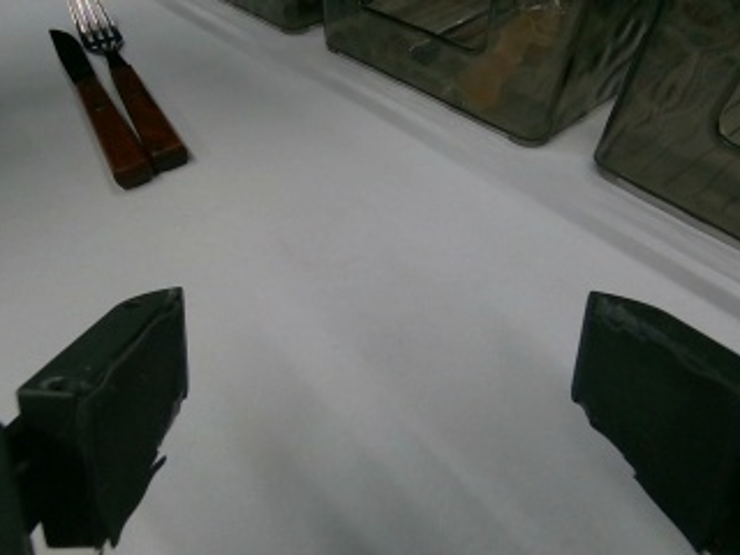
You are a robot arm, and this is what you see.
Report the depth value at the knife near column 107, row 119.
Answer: 23.3 centimeters or so.
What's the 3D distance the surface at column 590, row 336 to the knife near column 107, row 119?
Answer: The distance is about 23.4 centimeters.
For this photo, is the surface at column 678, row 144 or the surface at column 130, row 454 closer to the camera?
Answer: The surface at column 130, row 454, by the look of it.
